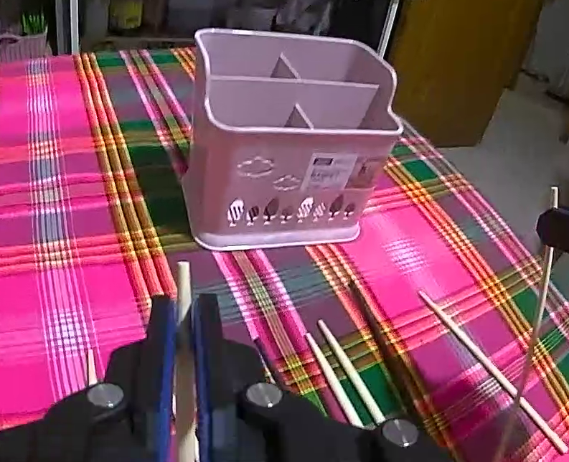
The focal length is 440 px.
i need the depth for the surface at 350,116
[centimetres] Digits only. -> 34.6
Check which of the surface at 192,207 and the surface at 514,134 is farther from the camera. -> surface at 514,134
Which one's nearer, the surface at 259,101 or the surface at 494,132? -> surface at 259,101
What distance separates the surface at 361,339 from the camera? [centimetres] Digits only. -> 30.9
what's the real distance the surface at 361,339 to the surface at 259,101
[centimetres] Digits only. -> 18.5
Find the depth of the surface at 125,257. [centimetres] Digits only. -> 30.9
